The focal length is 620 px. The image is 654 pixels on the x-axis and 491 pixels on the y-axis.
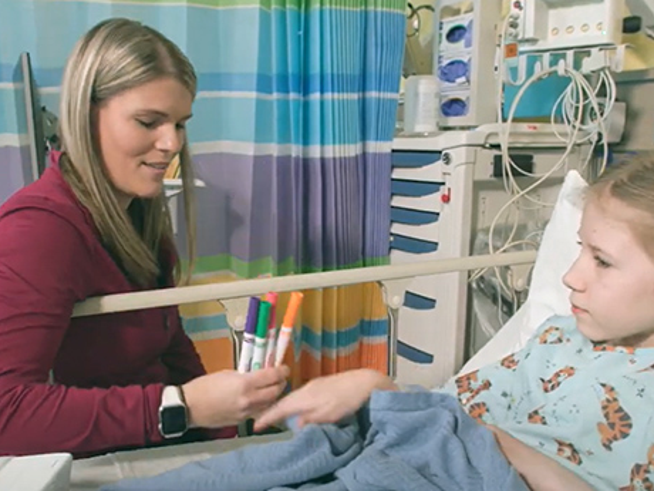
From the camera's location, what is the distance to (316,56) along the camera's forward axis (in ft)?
5.37

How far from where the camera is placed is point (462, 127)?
178cm

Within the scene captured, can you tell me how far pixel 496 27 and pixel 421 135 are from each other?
0.37 metres

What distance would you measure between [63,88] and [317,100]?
0.80 metres

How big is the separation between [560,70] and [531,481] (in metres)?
1.03

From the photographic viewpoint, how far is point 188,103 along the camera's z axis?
1.02 metres

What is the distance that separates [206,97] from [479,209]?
2.50ft

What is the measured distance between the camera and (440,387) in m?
1.00

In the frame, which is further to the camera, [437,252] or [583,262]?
[437,252]

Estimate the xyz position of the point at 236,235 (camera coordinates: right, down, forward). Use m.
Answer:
(-0.24, -0.03, 1.70)

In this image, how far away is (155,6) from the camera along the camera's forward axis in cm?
153

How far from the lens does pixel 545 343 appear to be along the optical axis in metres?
0.91

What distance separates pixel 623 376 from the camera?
75 cm

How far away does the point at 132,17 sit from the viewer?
59.8 inches

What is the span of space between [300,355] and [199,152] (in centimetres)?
78

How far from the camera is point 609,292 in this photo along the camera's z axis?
736 millimetres

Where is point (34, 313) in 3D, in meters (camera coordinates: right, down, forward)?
(-0.36, 0.09, 0.82)

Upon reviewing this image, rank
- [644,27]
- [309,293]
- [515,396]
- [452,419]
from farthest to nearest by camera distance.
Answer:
[309,293] > [644,27] > [515,396] > [452,419]

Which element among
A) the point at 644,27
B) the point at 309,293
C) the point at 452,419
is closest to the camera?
the point at 452,419

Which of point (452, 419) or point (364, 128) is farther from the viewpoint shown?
point (364, 128)

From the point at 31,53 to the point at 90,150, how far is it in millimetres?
683

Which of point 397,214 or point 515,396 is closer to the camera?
point 515,396

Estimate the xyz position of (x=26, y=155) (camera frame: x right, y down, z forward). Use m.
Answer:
(-0.70, -0.21, 1.54)
